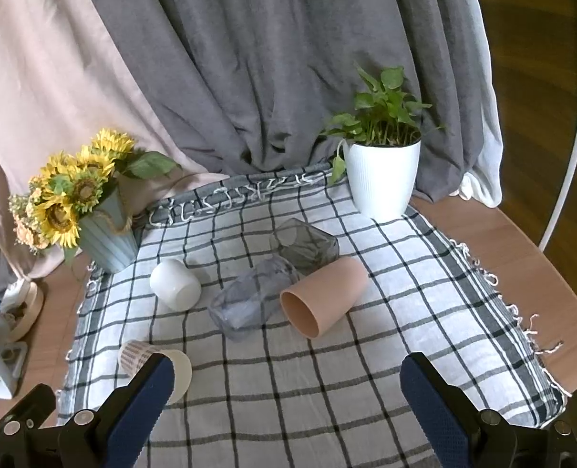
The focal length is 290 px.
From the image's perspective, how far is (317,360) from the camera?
0.338 m

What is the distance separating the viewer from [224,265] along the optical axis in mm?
504

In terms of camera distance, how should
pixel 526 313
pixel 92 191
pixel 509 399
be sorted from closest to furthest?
pixel 509 399, pixel 526 313, pixel 92 191

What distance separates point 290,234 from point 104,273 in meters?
0.415

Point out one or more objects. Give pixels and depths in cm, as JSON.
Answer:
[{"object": "pink cup", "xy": [324, 296], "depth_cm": 33.8}, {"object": "checked cloth", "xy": [282, 403], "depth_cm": 29.8}]

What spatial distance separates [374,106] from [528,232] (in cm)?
39.2

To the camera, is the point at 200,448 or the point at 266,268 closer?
the point at 200,448

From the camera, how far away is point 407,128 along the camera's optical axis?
0.450 m

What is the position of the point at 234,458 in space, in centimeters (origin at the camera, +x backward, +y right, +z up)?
(-24.9, -6.0, -24.3)

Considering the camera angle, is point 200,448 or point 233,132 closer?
point 200,448

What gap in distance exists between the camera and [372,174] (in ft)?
1.544

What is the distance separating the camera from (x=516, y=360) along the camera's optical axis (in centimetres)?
27.1

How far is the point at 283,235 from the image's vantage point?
53.5 cm

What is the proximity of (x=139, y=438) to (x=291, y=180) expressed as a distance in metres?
0.614

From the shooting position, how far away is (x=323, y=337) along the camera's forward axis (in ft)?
1.187

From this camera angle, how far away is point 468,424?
5.6cm

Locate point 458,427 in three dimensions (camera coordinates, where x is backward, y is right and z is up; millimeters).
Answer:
(-56, 47, -50)

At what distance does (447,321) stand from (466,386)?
9.9 centimetres
